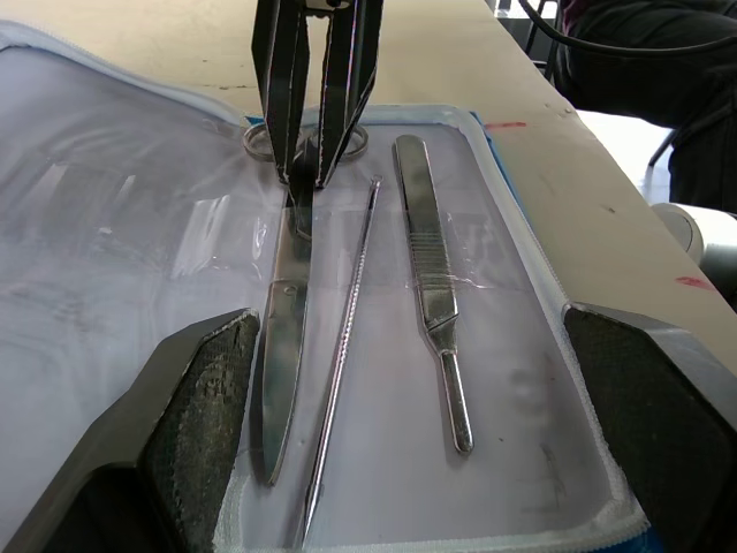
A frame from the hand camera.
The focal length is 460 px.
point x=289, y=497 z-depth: 7.8 cm
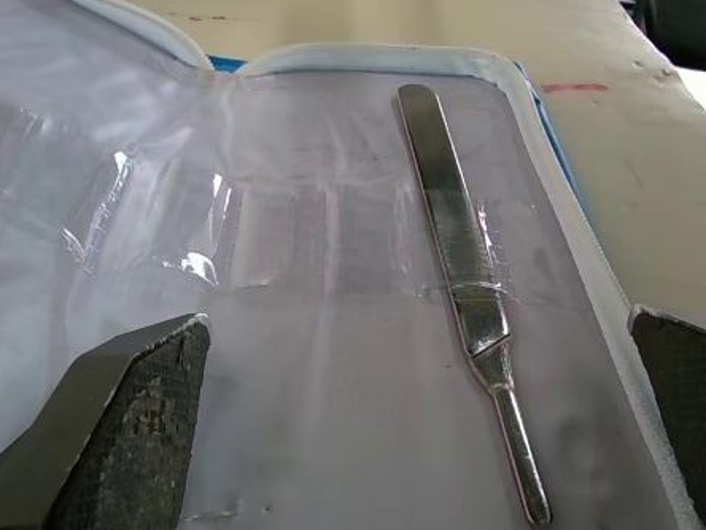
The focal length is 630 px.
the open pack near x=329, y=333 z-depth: 10.6 cm
